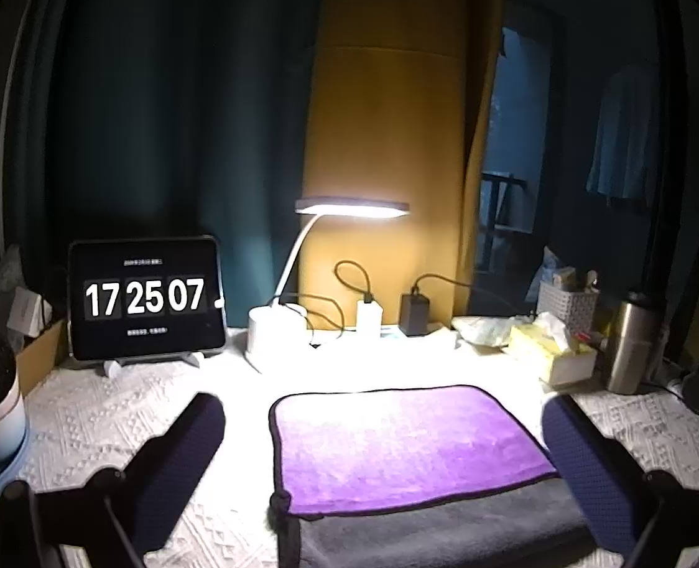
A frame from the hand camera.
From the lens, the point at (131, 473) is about 6.9 centimetres away.
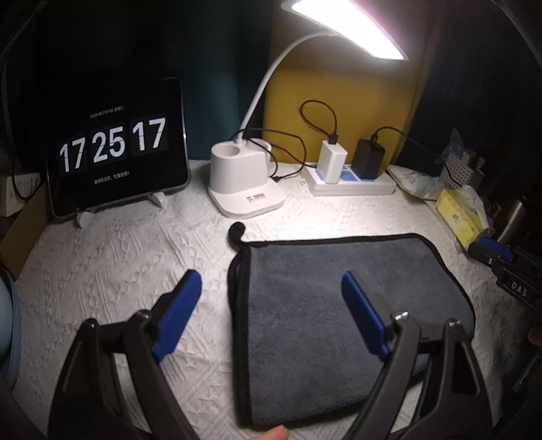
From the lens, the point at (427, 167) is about 43.2 centimetres away.
